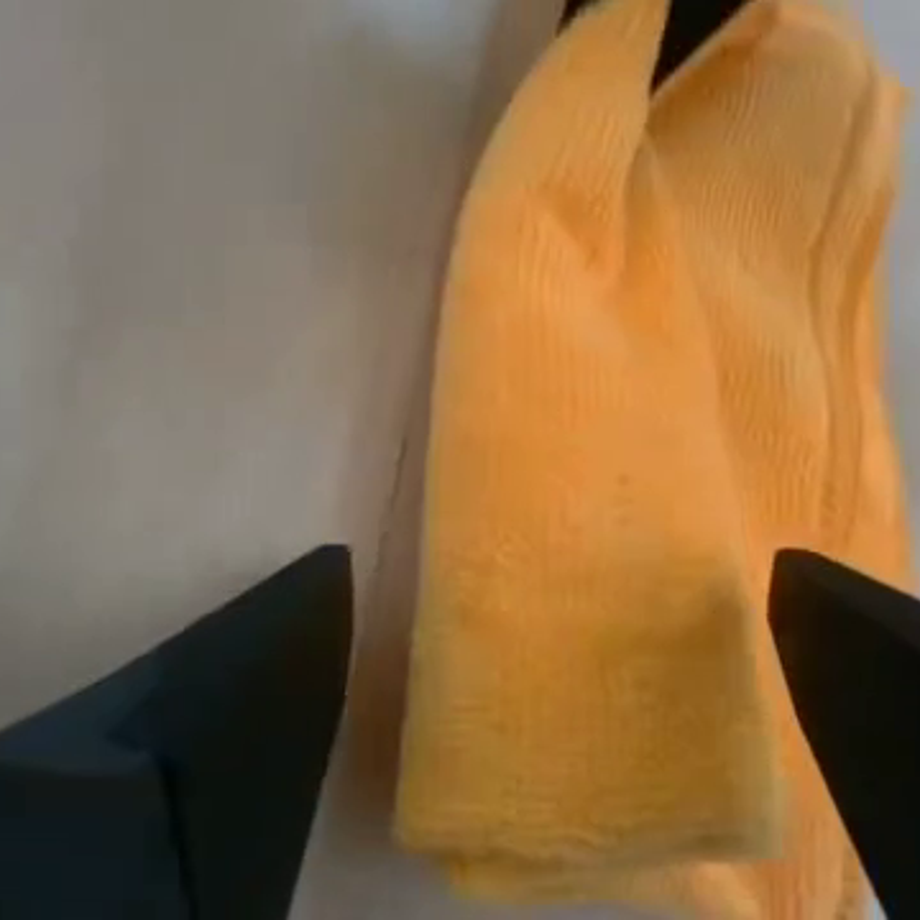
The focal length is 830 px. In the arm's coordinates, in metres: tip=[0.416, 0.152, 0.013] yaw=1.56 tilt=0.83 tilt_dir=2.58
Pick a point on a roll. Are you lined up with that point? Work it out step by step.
Roll: pixel (660, 486)
Spot straight below the gripper: (544, 604)
Gap right in the picture ≈ 0.018 m
Gap up in the picture ≈ 0.018 m
Picture right, in the arm's axes = (cos(yaw), sin(yaw)) = (cos(1.56), sin(1.56)) = (0.011, 1.000)
Picture up, in the arm's axes = (-sin(yaw), cos(yaw)) = (-1.000, 0.011)
Move = gap right × picture right + gap up × picture up = 0.018 × (0.011, 1.000) + 0.018 × (-1.000, 0.011) = (-0.018, 0.018) m
Target = tip + move = (0.416, 0.152) + (-0.018, 0.018) = (0.398, 0.170) m
Distance to move = √((-0.018)² + 0.018²) = 0.025 m
Lined up (within 0.02 m)? 0.025 ≥ 0.02, so no
